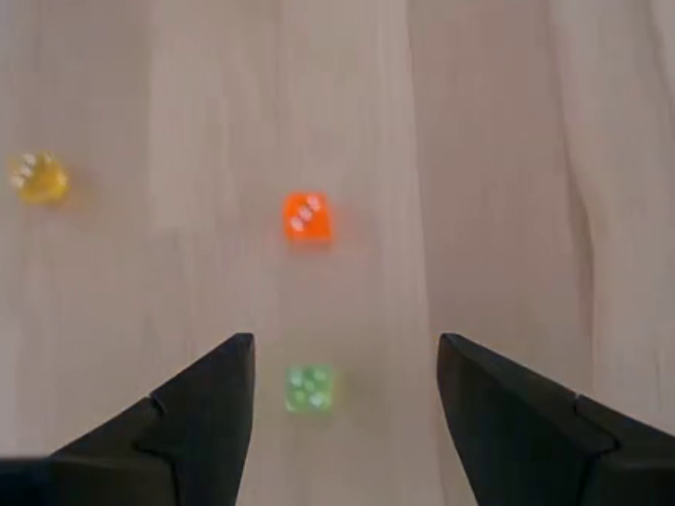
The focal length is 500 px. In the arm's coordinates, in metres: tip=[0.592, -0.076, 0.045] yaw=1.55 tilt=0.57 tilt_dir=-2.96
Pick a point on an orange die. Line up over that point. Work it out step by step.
Orange die: at (306, 207)
Where the gripper would land: (359, 357)
Error right in the picture ~ -0.016 m
Error up in the picture ~ 0.047 m
Picture right, in the arm's axes = (cos(yaw), sin(yaw)) = (cos(1.55), sin(1.55)) = (0.021, 1.000)
Picture up, in the arm's axes = (-sin(yaw), cos(yaw)) = (-1.000, 0.021)
Move = error right * picture right + error up * picture up = -0.016 * (0.021, 1.000) + 0.047 * (-1.000, 0.021) = (-0.047, -0.015) m
Goal = tip + move = (0.592, -0.076) + (-0.047, -0.015) = (0.545, -0.091) m
Distance to move = sqrt((-0.047)**2 + (-0.015)**2) = 0.049 m
Lined up to begin with (within 0.02 m)? 0.049 >= 0.02, so no
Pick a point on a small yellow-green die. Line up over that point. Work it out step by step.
Small yellow-green die: at (306, 379)
Where the gripper would land: (359, 357)
Error right in the picture ~ -0.017 m
Error up in the picture ~ -0.007 m
Picture right, in the arm's axes = (cos(yaw), sin(yaw)) = (cos(1.55), sin(1.55)) = (0.021, 1.000)
Picture up, in the arm's axes = (-sin(yaw), cos(yaw)) = (-1.000, 0.021)
Move = error right * picture right + error up * picture up = -0.017 * (0.021, 1.000) + (-0.007) * (-1.000, 0.021) = (0.007, -0.017) m
Goal = tip + move = (0.592, -0.076) + (0.007, -0.017) = (0.599, -0.093) m
Distance to move = sqrt(0.007**2 + (-0.017)**2) = 0.018 m
Lined up to begin with (within 0.02 m)? 0.018 < 0.02, so yes
